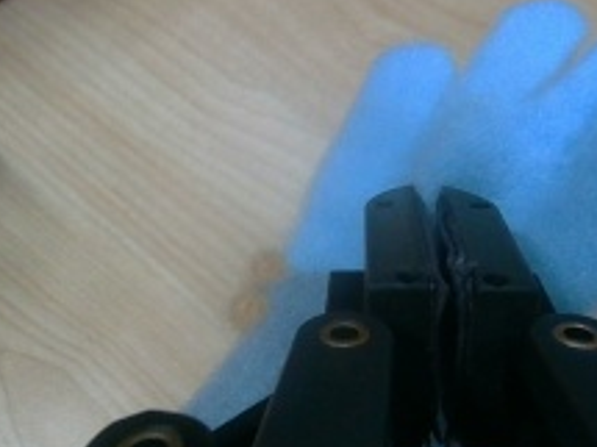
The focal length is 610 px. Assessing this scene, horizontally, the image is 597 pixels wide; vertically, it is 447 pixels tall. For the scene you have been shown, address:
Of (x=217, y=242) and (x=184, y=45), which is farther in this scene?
(x=184, y=45)

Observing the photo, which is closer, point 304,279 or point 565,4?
point 304,279

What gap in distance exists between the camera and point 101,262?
0.217 metres

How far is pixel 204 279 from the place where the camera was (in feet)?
0.688

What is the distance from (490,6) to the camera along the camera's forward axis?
0.252 m

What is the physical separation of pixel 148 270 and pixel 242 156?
0.177 ft

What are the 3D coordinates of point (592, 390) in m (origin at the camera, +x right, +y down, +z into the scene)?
(0.030, 0.017, 0.060)

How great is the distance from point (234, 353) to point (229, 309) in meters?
0.015

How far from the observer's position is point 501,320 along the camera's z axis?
0.075 metres

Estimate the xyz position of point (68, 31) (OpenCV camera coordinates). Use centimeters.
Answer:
(-9.8, -8.3, 27.0)

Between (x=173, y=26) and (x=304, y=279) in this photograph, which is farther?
(x=173, y=26)

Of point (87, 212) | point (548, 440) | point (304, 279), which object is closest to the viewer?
point (548, 440)

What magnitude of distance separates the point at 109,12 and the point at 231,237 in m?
0.127

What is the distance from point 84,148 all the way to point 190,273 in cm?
7.0

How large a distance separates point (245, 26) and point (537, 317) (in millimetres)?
216

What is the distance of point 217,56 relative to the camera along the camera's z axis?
0.254 m

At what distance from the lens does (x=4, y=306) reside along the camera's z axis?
0.703 feet

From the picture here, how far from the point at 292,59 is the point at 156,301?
111mm

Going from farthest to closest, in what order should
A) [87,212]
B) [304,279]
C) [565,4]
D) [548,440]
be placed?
[565,4] > [87,212] > [304,279] > [548,440]

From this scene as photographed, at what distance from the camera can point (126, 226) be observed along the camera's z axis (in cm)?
22.3

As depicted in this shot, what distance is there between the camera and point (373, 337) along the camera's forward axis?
7.2 centimetres

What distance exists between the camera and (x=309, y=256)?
208 millimetres

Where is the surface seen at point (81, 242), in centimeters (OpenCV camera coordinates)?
(-7.5, 0.7, 22.2)
